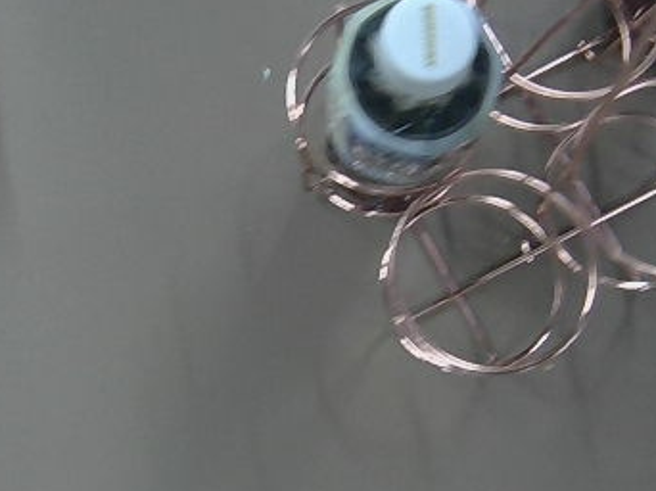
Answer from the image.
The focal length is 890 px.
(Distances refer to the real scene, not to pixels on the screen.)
What's the distance between pixel x=547, y=263 and pixel x=374, y=242? Roughly is fine. 95 millimetres
Pixel x=541, y=23 to pixel x=279, y=273, how far? Roughly is fine. 204 millimetres
I'd like the distance from the camera to pixel x=355, y=298. Roughly is fine. 493 millimetres
How far does the camera sit from pixel x=374, y=242? Roughly is fine. 498 millimetres
Please report the distance between the lens and pixel x=160, y=85. Roughly is fine. 511 millimetres
Depth to pixel x=541, y=23, please. Roughly is fine. 515 millimetres
